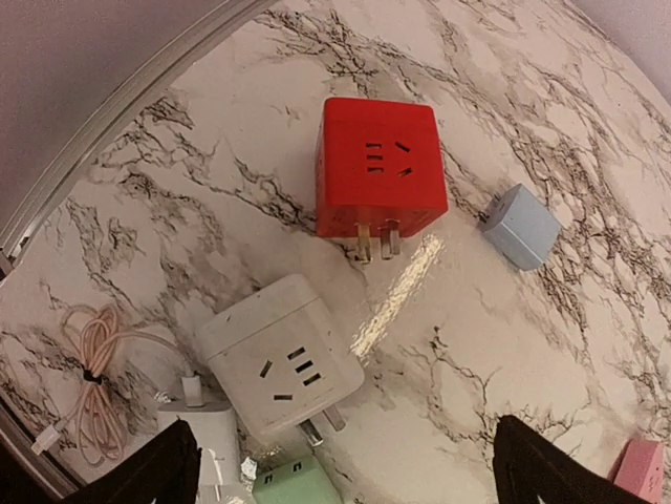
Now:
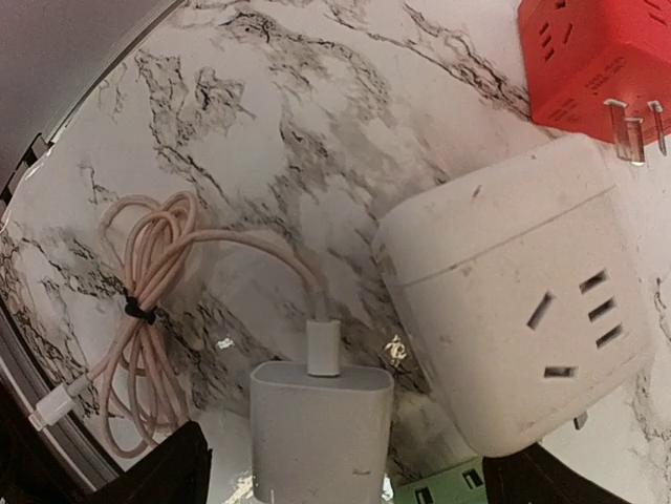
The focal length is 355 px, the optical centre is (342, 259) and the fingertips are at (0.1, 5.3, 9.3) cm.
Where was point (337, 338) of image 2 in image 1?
[199, 386]
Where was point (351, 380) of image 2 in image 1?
[208, 407]
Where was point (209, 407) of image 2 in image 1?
[138, 433]
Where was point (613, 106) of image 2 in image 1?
[360, 227]
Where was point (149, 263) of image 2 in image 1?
[94, 349]
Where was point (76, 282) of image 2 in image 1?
[46, 361]
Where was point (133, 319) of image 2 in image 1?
[89, 383]
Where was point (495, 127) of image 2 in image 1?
[291, 245]
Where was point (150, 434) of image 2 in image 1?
[105, 452]
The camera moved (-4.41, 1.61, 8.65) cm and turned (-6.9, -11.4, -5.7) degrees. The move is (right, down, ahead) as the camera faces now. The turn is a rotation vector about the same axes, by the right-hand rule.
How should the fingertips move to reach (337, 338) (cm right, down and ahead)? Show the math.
Match in image 1: (199, 386)
Lens distortion: too large to triangulate
Depth by eye ≈ 10.3 cm
Right of the camera = (x - centre x) × depth / focal length = (337 - 342) × 10.3 / 355 = -0.1 cm
Down from the camera = (y - centre y) × depth / focal length = (338 - 259) × 10.3 / 355 = 2.3 cm
From the fingertips = (right, down, depth) - fingertips = (-0.1, 2.3, 10.3) - (0.1, 5.3, 9.3) = (-0.2, -3.0, 1.0) cm
Between the fingers? no
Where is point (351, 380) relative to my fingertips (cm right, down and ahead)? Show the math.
Match in image 1: (208, 407)
Lens distortion: too large to triangulate
Depth by eye ≈ 9.9 cm
Right of the camera = (x - centre x) × depth / focal length = (351 - 342) × 9.9 / 355 = 0.3 cm
Down from the camera = (y - centre y) × depth / focal length = (380 - 259) × 9.9 / 355 = 3.4 cm
From the fingertips = (right, down, depth) - fingertips = (0.3, 3.4, 9.9) - (0.1, 5.3, 9.3) = (0.2, -1.9, 0.6) cm
Between the fingers? maybe
